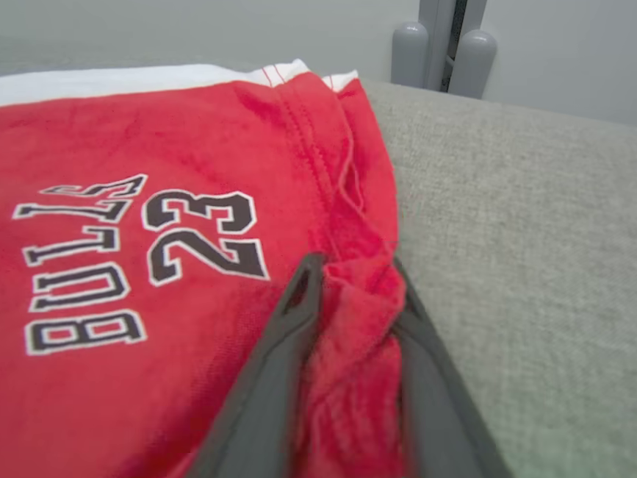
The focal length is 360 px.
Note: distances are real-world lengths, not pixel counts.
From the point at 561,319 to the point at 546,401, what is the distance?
22 millimetres

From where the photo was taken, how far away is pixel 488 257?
0.102 m

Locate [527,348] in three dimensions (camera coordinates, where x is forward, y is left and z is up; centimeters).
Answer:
(8.6, -5.4, -2.8)

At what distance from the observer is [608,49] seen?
0.986 ft

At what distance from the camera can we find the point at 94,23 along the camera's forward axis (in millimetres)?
494

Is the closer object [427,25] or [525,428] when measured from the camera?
[525,428]

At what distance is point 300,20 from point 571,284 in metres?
0.401

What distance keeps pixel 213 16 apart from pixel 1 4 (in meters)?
0.348

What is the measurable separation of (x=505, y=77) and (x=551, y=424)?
0.382m

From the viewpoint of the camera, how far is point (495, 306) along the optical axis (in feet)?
0.305

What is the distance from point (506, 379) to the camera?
84mm

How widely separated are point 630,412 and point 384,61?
0.405 meters

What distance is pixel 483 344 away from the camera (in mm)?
88

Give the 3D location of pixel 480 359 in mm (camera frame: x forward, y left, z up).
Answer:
(86, -41, -30)

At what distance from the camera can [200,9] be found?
424 mm

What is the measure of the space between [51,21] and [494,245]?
2.190 feet

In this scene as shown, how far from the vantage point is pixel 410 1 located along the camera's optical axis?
1.119 feet

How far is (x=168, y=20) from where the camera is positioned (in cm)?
45.2

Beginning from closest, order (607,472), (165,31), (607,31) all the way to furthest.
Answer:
(607,472) < (607,31) < (165,31)

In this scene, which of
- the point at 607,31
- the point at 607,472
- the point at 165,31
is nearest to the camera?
the point at 607,472

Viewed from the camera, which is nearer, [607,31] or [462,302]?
[462,302]

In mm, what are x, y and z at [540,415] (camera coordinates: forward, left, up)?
(79, -52, -42)

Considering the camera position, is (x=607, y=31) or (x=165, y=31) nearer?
(x=607, y=31)
